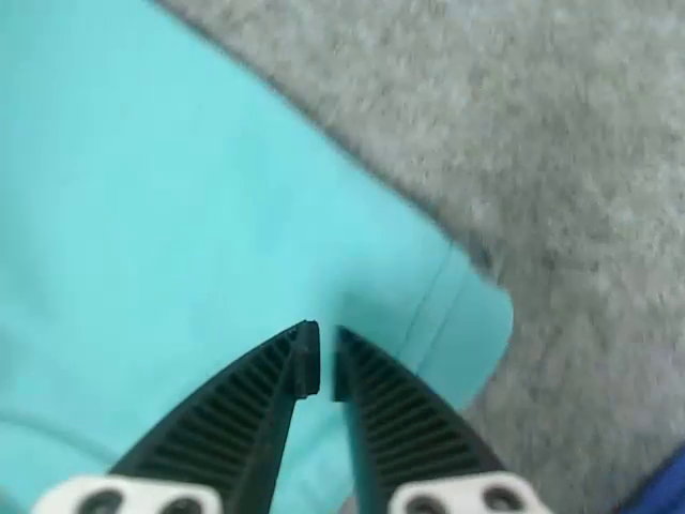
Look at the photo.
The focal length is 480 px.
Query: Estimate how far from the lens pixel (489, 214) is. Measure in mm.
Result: Somewhere near 182 millimetres.
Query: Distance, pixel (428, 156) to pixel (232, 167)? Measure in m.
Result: My estimate is 0.070 metres.
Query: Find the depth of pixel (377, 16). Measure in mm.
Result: The depth is 172 millimetres.
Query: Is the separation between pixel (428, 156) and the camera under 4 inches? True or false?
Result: False
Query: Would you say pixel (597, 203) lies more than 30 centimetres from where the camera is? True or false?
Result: False
